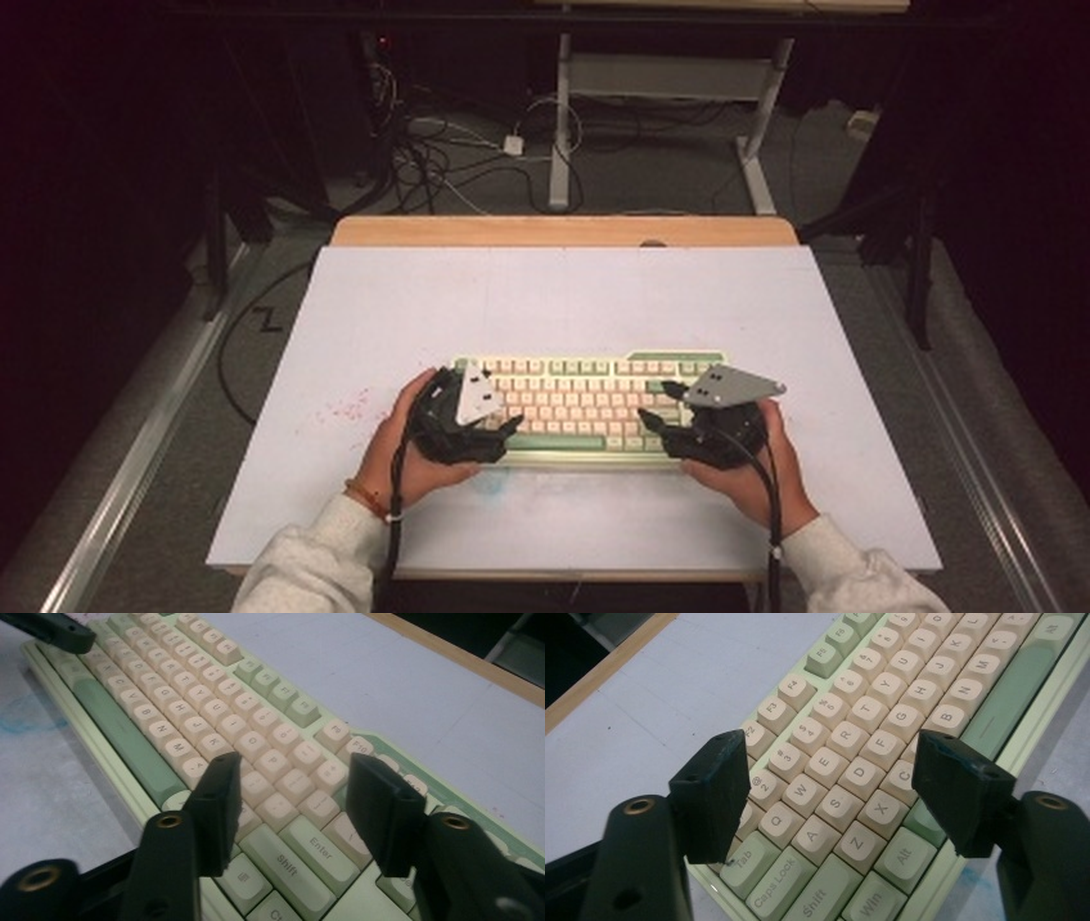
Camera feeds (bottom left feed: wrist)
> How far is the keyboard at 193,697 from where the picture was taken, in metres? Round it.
The depth is 0.19 metres.
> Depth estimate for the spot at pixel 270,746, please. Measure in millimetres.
176 millimetres.
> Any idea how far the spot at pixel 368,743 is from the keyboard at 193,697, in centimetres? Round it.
~12 centimetres
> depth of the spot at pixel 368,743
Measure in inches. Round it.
7 inches.
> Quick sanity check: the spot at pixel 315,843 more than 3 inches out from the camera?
yes
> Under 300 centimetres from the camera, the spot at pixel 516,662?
yes
